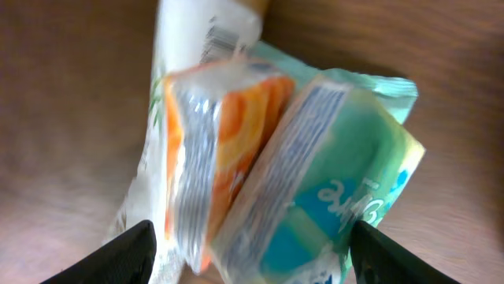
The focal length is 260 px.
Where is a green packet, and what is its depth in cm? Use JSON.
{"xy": [394, 91], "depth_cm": 13.5}
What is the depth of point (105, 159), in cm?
17.8
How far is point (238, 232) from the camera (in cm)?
9.3
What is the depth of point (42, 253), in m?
0.203
